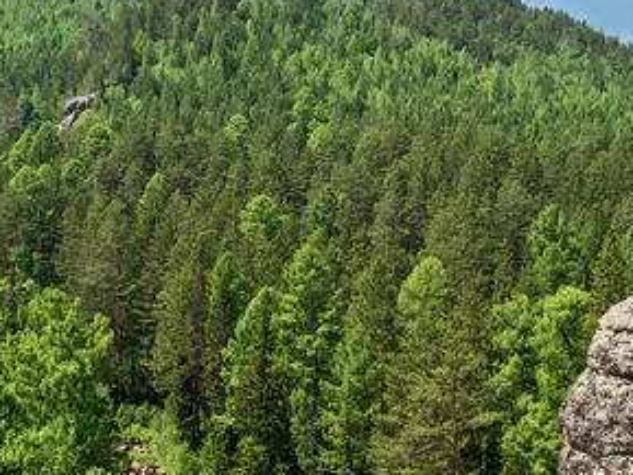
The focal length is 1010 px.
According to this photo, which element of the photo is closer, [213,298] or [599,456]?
[599,456]

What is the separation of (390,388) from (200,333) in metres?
21.6

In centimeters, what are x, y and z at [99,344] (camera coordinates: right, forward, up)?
(-943, 4558, -473)

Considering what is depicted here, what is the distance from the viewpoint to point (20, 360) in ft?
145

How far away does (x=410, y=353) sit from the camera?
1849 inches

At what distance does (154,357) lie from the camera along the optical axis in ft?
227

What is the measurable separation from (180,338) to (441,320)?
70.6 ft

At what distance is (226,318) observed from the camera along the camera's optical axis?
218 feet

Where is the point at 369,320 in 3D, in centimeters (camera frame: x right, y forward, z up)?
(320, 6099, -503)

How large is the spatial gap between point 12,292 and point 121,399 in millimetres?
12474

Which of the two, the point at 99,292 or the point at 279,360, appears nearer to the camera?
the point at 279,360

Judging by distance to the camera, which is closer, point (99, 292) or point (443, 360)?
point (443, 360)

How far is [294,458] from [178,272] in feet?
86.8

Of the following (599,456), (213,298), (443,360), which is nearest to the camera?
(599,456)

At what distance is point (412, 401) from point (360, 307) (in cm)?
2601

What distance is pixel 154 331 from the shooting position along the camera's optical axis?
77018 millimetres

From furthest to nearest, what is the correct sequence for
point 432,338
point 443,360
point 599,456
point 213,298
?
point 213,298 → point 432,338 → point 443,360 → point 599,456

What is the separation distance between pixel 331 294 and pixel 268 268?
10.9 metres

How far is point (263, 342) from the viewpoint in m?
48.1

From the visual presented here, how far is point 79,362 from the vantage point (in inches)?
1612

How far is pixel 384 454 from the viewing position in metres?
36.4

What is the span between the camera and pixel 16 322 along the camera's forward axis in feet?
217

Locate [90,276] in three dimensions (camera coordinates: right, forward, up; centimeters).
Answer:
(-1637, 7617, -291)
